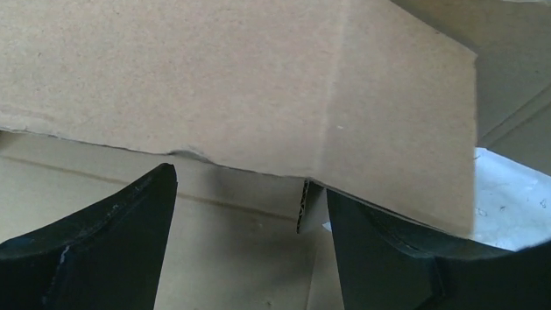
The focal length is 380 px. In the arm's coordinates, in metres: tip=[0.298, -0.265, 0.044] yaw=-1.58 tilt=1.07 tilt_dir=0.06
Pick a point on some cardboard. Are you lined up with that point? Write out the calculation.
Cardboard: pixel (250, 278)
Going straight down, the gripper lands at: (249, 172)
Error right in the image ≈ -0.006 m
Error up in the image ≈ -0.046 m
Image right, in the arm's axes = (cos(yaw), sin(yaw)) = (cos(-1.58), sin(-1.58)) = (-0.009, -1.000)
Image up, in the arm's axes = (-sin(yaw), cos(yaw)) = (1.000, -0.009)
Move = error right × image right + error up × image up = -0.006 × (-0.009, -1.000) + (-0.046) × (1.000, -0.009) = (-0.046, 0.006) m
Target = tip + move = (0.298, -0.265) + (-0.046, 0.006) = (0.252, -0.259) m
Distance to move = √((-0.046)² + 0.006²) = 0.046 m
Lined up (within 0.02 m)? 0.046 ≥ 0.02, so no
